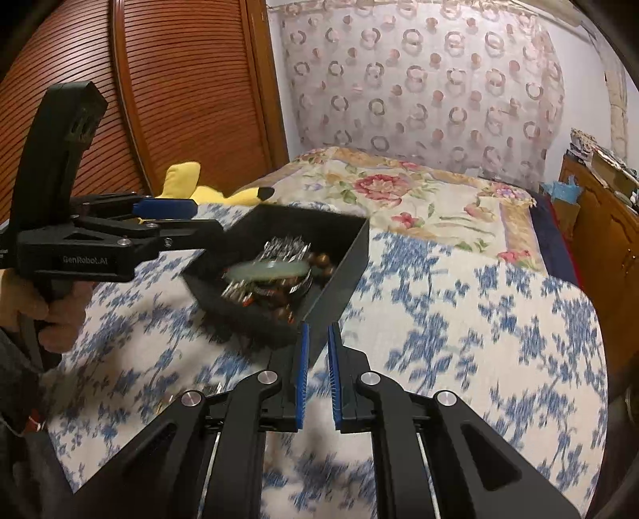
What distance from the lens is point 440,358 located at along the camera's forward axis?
0.17 metres

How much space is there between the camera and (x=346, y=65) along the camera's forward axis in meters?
1.46

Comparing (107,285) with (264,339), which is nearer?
(264,339)

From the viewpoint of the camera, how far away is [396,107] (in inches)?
61.06

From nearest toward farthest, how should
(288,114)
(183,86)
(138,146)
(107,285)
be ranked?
(107,285), (138,146), (183,86), (288,114)

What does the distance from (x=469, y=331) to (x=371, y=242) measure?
14.9 centimetres

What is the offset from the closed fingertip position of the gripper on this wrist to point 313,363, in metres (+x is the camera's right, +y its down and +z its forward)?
(-0.005, 0.036, 0.050)

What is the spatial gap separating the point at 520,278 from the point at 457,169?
6.174 feet

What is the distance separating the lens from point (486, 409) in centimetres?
12.8

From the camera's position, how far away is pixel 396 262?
0.830ft

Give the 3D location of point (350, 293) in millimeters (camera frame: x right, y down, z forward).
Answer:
(29, 22, 219)

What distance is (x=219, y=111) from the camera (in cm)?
88.9

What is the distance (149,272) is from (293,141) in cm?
219.1

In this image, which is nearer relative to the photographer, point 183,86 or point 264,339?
point 264,339

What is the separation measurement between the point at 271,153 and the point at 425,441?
1.50 m

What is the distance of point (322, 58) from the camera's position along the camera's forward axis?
58.23 inches

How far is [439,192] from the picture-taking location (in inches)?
37.99

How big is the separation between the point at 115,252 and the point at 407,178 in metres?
1.20

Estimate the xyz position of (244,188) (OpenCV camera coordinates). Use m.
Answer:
(-0.337, -0.371, 1.046)

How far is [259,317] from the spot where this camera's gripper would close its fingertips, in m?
0.05

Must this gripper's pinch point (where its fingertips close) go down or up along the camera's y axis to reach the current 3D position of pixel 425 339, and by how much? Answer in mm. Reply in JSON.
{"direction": "down", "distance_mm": 21}

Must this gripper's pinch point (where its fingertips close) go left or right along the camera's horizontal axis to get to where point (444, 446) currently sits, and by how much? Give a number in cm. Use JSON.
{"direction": "right", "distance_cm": 3.5}

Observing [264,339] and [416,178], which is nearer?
[264,339]

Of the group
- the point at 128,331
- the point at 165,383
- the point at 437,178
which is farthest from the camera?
the point at 437,178

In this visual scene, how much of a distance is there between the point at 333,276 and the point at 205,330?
140mm

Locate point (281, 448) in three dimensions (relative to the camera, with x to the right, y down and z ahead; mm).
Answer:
(-25, 121, 134)

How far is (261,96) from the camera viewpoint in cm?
104.9
